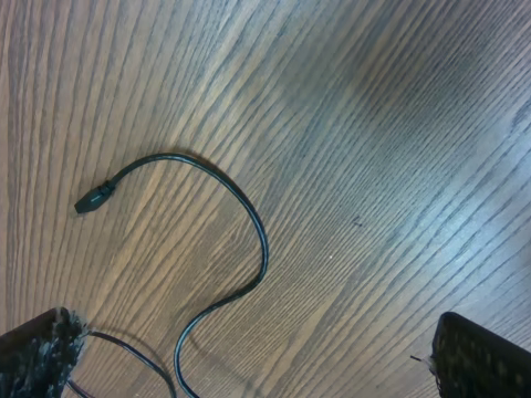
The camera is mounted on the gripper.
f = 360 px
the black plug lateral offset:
left 0.127 m
